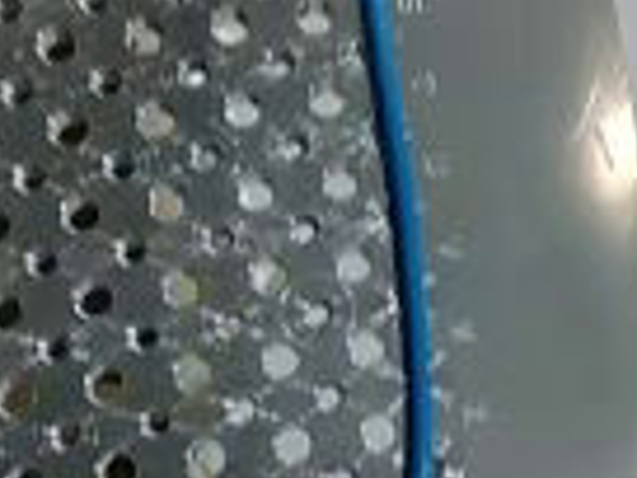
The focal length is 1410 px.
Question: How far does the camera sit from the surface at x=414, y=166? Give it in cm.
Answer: 33.2 cm

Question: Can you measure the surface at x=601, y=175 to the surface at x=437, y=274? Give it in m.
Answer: 0.046 m

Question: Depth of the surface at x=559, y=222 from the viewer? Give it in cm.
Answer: 33.1 cm

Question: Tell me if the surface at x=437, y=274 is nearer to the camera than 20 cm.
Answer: No

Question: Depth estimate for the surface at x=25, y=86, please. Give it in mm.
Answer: 336 mm

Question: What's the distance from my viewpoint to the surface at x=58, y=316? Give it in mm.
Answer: 323 mm

